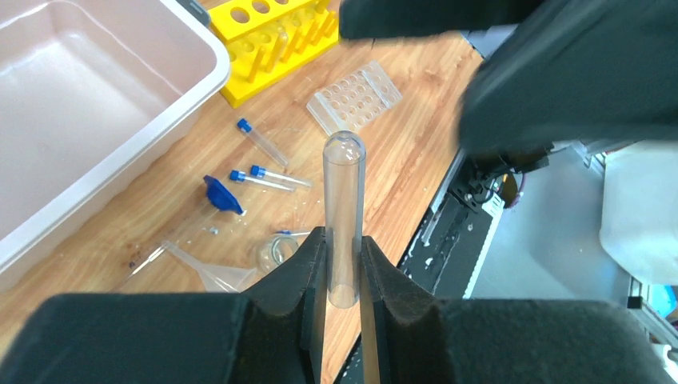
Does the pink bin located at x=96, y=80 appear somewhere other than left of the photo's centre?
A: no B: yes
A
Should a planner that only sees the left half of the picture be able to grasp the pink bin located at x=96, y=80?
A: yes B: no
A
